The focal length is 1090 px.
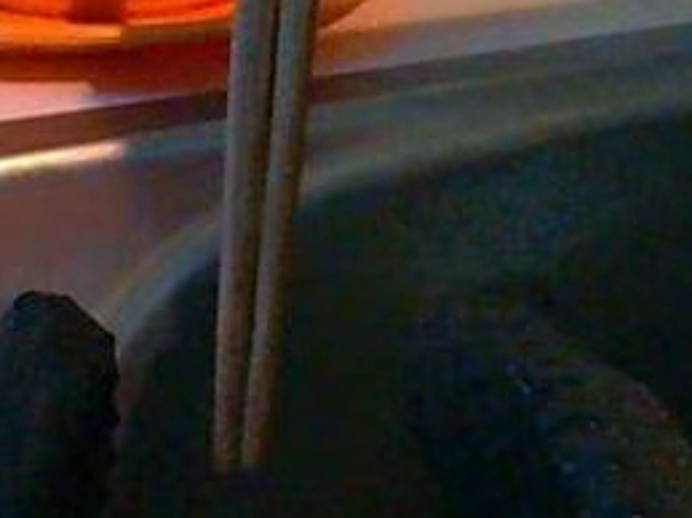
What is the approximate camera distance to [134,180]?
0.204 metres

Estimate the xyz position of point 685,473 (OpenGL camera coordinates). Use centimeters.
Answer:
(2.2, -1.4, -7.2)

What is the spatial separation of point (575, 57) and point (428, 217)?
0.237ft

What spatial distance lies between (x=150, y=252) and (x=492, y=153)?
0.092 metres

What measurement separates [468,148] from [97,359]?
0.534 ft

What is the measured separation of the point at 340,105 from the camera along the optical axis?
0.795 feet

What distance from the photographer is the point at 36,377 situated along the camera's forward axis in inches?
3.30

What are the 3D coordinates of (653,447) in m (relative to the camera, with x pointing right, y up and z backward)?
(0.020, -0.013, -0.074)

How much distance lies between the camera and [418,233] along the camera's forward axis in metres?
0.237

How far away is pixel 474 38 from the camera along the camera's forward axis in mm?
294

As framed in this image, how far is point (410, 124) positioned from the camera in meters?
0.241

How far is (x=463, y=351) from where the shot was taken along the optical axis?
9.2 centimetres

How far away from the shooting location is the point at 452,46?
287mm

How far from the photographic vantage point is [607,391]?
79 millimetres

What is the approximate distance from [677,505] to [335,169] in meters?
0.160

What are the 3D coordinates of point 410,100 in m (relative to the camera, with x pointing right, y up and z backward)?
(0.014, 0.036, -0.249)
